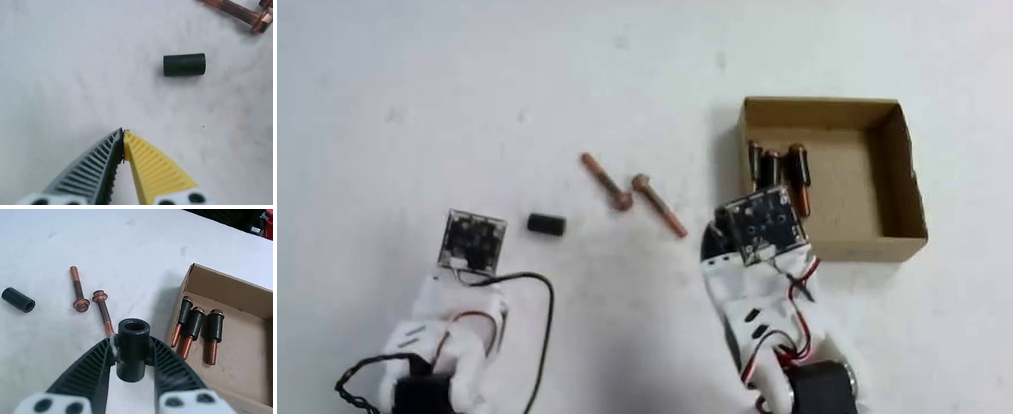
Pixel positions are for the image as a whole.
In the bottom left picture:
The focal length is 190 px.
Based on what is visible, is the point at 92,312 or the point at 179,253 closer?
the point at 92,312

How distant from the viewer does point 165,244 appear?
0.330 metres

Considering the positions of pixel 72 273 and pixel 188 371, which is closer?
pixel 188 371

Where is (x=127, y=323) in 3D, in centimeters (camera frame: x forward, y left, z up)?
(12.4, 0.9, -0.8)

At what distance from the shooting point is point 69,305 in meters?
0.241

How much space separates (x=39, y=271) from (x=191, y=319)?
21.4 cm

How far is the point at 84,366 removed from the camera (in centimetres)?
9.8

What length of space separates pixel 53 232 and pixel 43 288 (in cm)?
11.0

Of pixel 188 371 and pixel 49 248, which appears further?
pixel 49 248

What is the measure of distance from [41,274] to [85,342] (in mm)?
117

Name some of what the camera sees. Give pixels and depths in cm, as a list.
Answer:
- black sleeve (132, 358): 12.0 cm
- cardboard box (230, 292): 25.7 cm

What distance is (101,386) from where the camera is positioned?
8.9cm

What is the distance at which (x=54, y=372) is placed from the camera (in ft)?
0.666

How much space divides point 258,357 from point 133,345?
211 millimetres

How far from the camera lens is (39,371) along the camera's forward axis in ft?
0.662

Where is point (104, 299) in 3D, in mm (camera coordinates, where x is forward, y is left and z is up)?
(250, 47, 16)

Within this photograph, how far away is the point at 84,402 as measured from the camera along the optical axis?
0.239 feet

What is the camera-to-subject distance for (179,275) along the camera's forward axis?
298 mm
